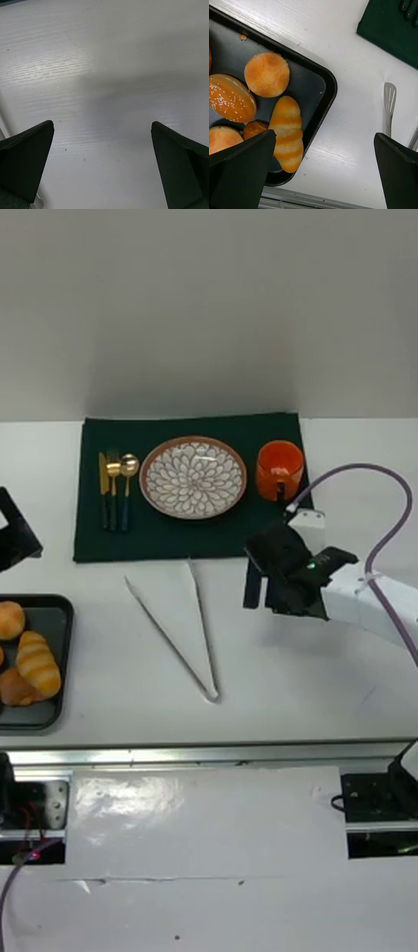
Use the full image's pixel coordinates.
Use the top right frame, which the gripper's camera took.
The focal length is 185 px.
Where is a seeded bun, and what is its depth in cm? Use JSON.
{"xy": [229, 97], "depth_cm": 25.5}
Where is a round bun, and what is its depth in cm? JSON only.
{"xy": [267, 74], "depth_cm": 26.6}
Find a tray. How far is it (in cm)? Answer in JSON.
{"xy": [310, 87], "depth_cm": 32.5}
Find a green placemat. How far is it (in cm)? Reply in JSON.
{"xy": [415, 42], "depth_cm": 34.0}
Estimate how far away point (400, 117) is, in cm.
39.6
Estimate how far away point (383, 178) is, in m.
0.12
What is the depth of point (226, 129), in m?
0.29
